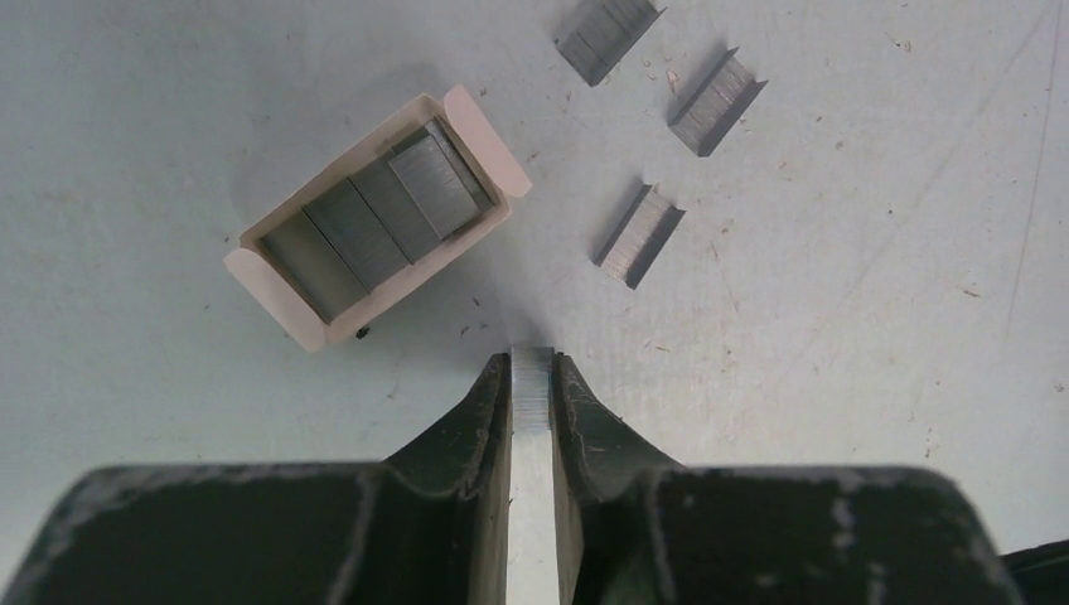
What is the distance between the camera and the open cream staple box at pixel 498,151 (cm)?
That's 12.5 centimeters.
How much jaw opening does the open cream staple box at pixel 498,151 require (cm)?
About 3.4 centimeters.
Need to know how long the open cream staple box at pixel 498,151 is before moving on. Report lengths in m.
0.066 meters or so.
